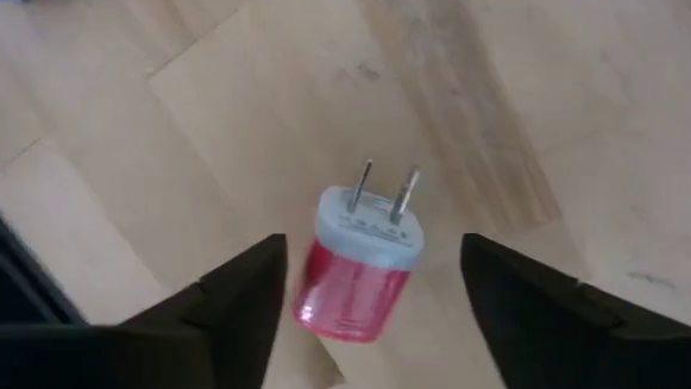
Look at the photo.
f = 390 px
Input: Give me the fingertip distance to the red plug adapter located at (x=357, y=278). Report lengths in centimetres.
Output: 1.6
